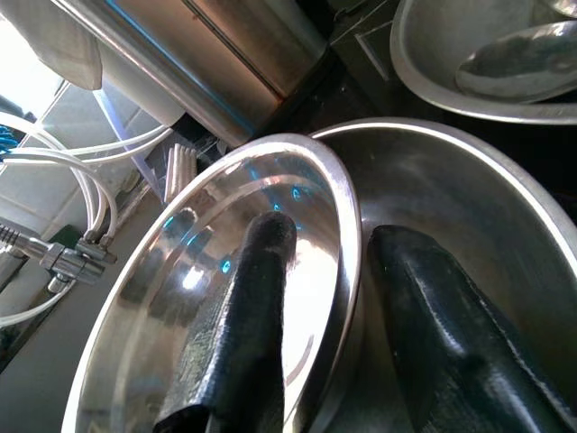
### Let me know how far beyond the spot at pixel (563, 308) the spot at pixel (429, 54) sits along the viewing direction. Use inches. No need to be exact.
3 in

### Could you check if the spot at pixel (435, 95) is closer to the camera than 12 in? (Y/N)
Y

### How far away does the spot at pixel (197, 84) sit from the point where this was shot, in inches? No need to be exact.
10 in

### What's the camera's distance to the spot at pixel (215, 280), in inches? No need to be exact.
7 in

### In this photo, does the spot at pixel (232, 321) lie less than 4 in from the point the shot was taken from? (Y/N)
Y

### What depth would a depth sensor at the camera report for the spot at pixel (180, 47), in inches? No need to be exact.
9 in

